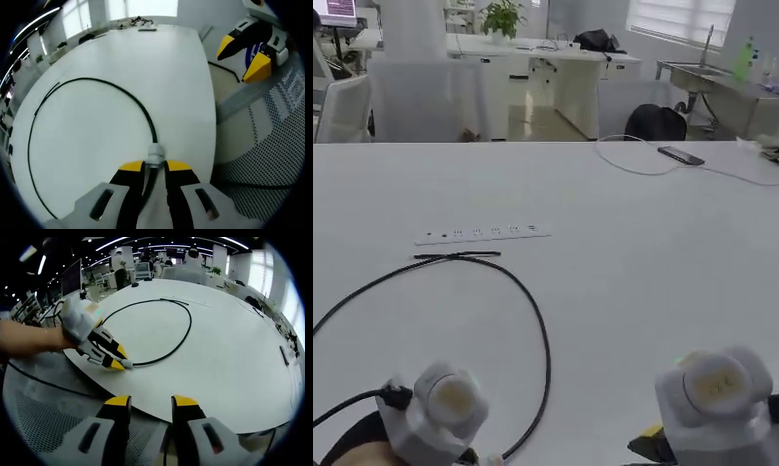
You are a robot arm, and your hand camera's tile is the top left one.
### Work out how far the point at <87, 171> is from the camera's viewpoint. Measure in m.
Around 0.11m.

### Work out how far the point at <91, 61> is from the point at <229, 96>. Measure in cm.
Around 47cm.

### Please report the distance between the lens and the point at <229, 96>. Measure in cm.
Around 16cm.

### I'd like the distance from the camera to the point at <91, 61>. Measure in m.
Around 0.31m.

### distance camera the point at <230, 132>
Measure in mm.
Around 136mm.

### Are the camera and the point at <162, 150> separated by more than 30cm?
No.

